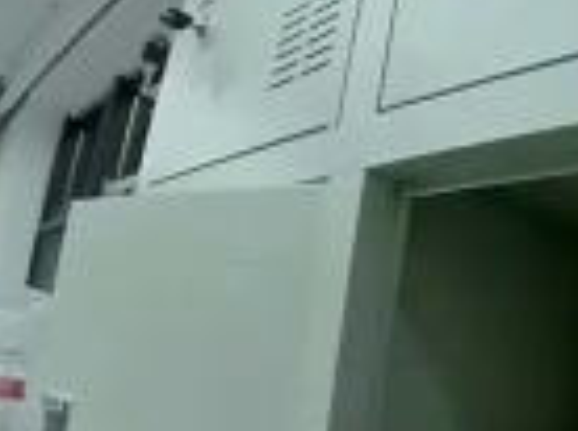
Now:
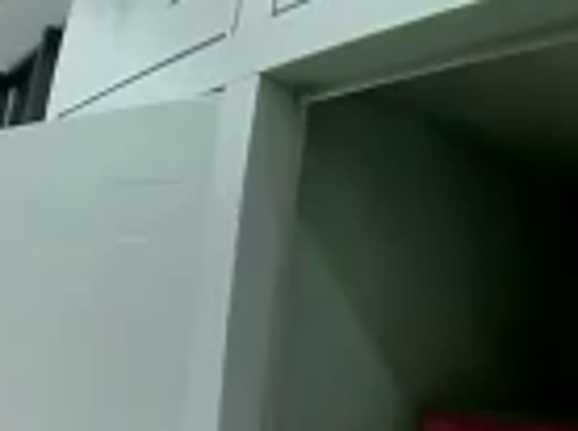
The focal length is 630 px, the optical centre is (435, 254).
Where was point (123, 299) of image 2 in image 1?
[222, 374]
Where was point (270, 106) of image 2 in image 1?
[374, 200]
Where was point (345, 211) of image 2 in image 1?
[436, 296]
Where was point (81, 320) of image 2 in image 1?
[178, 391]
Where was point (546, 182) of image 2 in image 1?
out of view
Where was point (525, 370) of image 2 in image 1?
out of view
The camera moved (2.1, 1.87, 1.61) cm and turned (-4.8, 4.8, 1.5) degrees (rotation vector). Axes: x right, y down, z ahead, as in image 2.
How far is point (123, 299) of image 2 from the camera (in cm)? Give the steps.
In image 1: (222, 374)
Lens distortion: too large to triangulate
Estimated depth ≈ 31.8 cm
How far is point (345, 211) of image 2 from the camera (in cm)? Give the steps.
In image 1: (436, 296)
Lens distortion: small
With the camera's turn undone = (436, 296) rotated by (4.8, -4.8, -1.5) degrees = (384, 244)
Shift in x = 384 − 345 = 39 px
Pixels from centre = 384 − 435 = -51 px
Depth = (focal length × move right − pixels from centre × move ahead) / shift = (630 × 2.1 − (-51) × 1.61) / 39 = (1323 − (-82.11)) / 39 = 1405.11 / 39 = 36.0 cm
